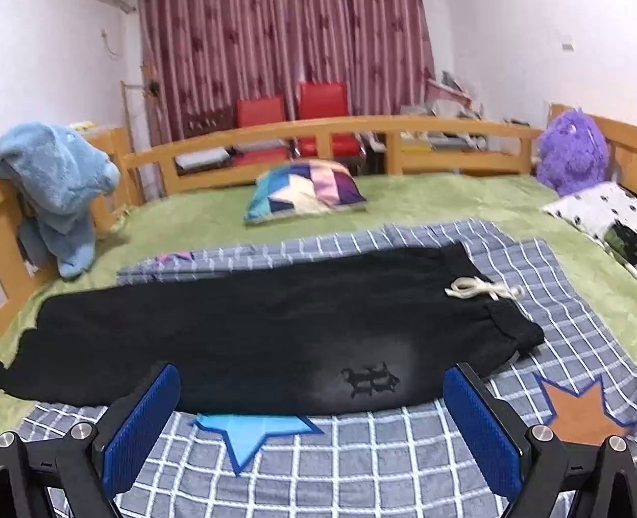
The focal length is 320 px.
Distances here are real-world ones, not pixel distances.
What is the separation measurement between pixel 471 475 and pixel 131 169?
1498mm

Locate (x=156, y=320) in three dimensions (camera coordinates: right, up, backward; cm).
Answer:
(-29.5, -10.9, -51.4)

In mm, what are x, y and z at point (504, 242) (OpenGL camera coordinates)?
(413, 40, -613)

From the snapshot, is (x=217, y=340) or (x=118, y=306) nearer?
(x=217, y=340)

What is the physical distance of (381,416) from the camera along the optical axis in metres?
0.333

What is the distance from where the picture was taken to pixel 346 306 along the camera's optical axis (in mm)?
500

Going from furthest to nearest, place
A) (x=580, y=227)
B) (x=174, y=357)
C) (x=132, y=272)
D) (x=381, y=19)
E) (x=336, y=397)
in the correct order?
1. (x=381, y=19)
2. (x=580, y=227)
3. (x=132, y=272)
4. (x=174, y=357)
5. (x=336, y=397)

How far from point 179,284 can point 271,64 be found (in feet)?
7.105

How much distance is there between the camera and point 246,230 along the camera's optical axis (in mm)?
890

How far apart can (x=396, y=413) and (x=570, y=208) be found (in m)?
0.960

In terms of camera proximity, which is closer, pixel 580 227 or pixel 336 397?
pixel 336 397

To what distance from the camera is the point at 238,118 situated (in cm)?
220.4

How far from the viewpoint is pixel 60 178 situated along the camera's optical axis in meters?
0.610

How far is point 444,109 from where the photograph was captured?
1.843 m

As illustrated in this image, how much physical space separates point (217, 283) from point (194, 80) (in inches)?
89.53

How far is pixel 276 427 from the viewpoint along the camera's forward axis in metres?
0.327

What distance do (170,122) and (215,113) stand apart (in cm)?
41.5

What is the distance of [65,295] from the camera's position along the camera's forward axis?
0.560 metres

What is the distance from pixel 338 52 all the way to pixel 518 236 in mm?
2081

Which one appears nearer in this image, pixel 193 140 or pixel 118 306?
pixel 118 306

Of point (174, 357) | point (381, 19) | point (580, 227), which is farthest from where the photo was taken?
point (381, 19)

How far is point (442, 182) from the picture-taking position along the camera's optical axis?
44.26 inches

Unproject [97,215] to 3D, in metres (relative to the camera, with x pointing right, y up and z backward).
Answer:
(-0.852, 0.181, -0.996)
